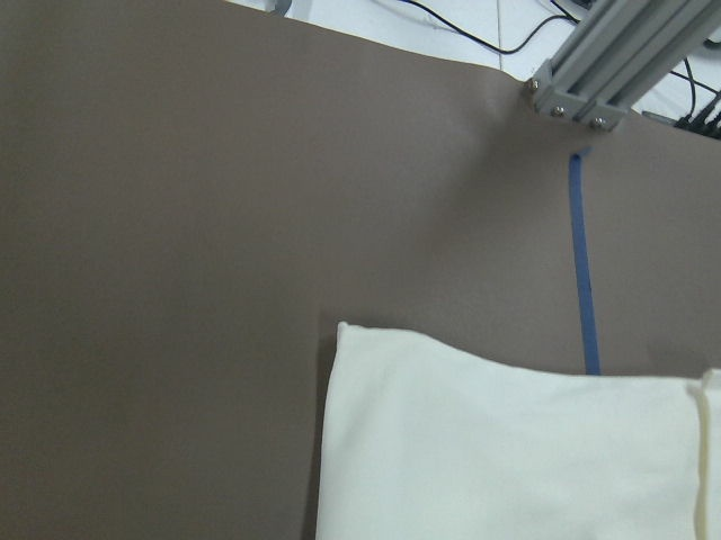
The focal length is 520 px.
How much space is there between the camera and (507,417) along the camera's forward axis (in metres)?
0.28

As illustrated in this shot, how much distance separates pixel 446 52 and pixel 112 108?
1.186 ft

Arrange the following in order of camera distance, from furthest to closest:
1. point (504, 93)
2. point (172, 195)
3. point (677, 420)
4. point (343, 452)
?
point (504, 93), point (677, 420), point (172, 195), point (343, 452)

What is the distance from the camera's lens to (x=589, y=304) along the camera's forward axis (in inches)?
12.99

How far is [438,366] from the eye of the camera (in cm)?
28.4

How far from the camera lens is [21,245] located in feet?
0.83

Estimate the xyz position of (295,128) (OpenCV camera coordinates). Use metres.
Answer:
(-0.040, -0.089, 0.322)

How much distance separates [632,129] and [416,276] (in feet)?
0.77

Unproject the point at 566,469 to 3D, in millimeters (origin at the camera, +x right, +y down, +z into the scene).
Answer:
(111, 106, 282)

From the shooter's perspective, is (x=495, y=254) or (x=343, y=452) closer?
(x=343, y=452)

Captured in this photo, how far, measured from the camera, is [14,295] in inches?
9.56

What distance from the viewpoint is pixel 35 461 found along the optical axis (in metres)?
0.22

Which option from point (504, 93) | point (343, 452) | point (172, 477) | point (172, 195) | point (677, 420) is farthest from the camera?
point (504, 93)

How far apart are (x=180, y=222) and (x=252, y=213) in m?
0.04

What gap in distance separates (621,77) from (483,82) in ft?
0.30

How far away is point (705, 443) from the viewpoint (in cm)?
31.3

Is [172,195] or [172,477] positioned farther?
[172,195]

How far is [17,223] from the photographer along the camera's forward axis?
0.839 ft

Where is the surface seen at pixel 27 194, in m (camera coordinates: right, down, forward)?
(-0.168, -0.040, 0.263)

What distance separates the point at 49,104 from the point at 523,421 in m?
0.31

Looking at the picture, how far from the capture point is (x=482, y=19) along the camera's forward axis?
0.58 metres

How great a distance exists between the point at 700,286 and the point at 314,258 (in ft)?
0.89

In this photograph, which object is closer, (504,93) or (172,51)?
(172,51)
